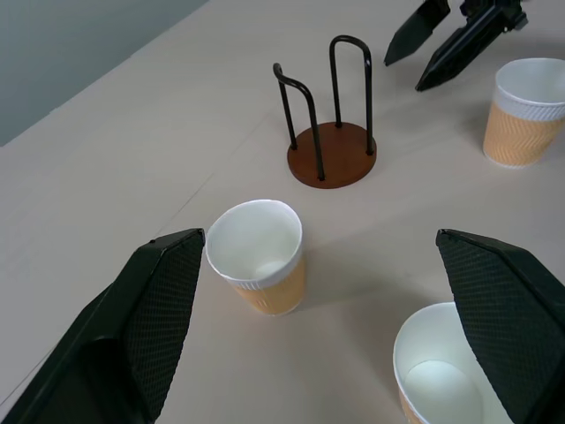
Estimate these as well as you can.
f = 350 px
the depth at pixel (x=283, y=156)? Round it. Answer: It's about 17 inches away.
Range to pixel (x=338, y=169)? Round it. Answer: Its depth is about 15 inches.
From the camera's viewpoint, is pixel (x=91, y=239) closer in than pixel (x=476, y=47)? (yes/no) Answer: No.
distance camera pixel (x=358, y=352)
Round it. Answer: 11 inches from the camera.
